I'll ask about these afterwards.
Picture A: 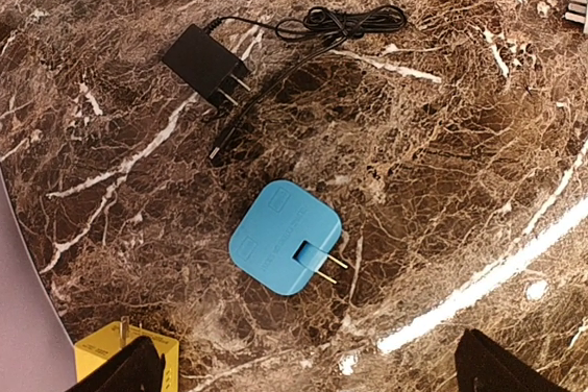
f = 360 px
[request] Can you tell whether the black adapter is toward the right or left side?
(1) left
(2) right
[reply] 1
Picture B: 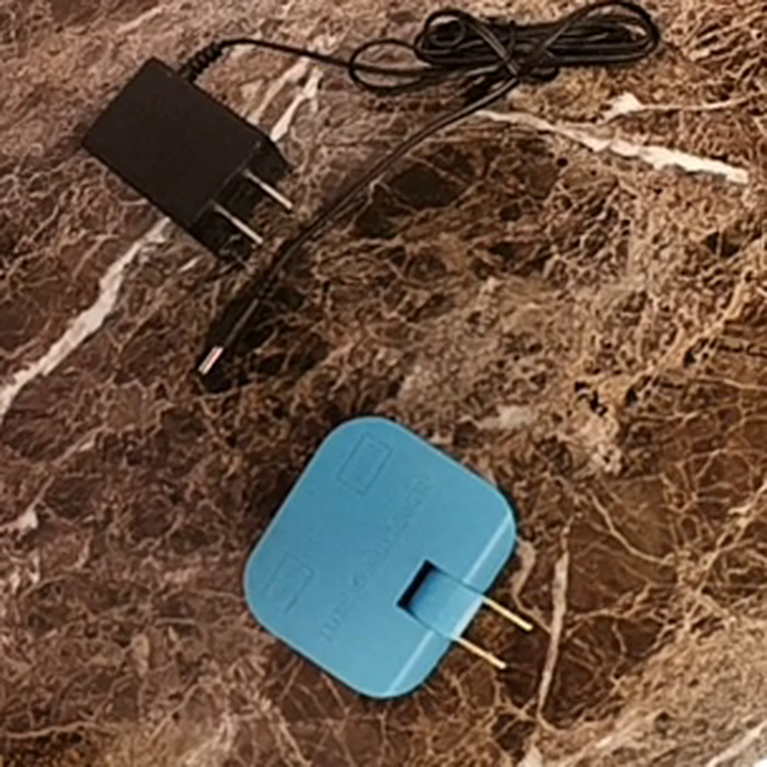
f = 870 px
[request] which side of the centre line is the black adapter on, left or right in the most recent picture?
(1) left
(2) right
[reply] 1
